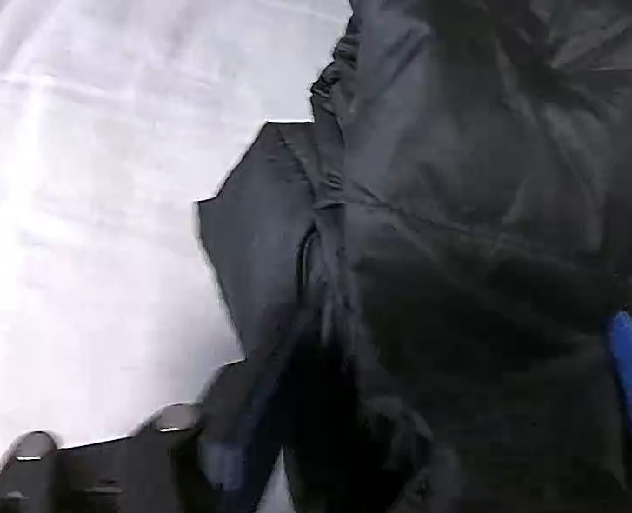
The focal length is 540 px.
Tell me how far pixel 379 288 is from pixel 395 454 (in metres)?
0.035

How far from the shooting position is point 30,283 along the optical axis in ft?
0.491

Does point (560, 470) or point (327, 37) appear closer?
point (560, 470)

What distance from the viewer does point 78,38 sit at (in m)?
0.190

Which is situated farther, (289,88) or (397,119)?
(289,88)

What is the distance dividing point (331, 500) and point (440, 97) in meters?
0.089

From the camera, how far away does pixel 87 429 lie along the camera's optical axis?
13.6 cm

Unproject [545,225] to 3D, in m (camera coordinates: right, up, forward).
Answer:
(0.047, 0.006, 0.102)

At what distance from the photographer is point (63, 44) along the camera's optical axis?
0.188 meters

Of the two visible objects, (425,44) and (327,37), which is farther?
(327,37)

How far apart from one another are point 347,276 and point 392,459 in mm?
40

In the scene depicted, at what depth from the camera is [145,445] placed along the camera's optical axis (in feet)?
0.254

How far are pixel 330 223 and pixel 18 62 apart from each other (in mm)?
156

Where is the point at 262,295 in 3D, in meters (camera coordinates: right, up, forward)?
(-0.013, -0.009, 0.128)

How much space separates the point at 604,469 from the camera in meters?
0.092

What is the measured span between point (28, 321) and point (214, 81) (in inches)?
4.20

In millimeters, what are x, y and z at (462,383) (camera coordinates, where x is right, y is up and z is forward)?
(27, -25, 100)

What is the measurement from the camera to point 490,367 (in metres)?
0.102

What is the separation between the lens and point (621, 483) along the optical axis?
0.090 meters

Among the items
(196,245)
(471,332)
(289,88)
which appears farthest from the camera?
(289,88)

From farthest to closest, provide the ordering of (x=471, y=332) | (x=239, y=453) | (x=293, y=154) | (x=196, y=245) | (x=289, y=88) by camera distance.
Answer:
1. (x=289, y=88)
2. (x=196, y=245)
3. (x=293, y=154)
4. (x=471, y=332)
5. (x=239, y=453)

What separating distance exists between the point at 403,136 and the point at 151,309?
9.0 centimetres

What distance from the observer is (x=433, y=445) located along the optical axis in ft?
0.308
